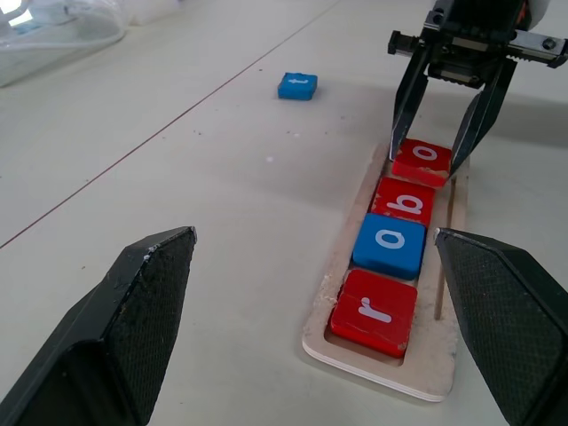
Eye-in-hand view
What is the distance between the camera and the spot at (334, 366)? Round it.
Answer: Looks like 0.15 m.
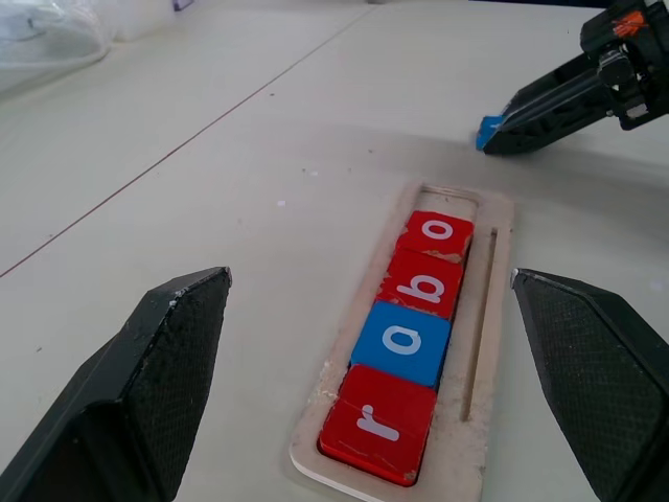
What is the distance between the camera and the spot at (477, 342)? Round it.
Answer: Looks like 0.17 m.
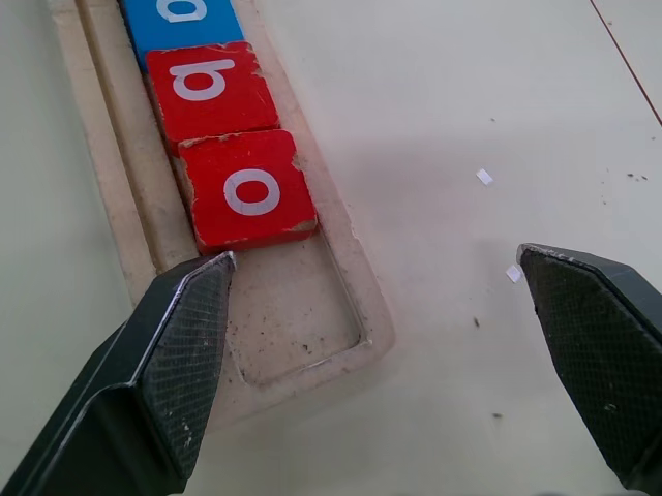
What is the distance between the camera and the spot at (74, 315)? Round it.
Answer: Looks like 0.11 m.
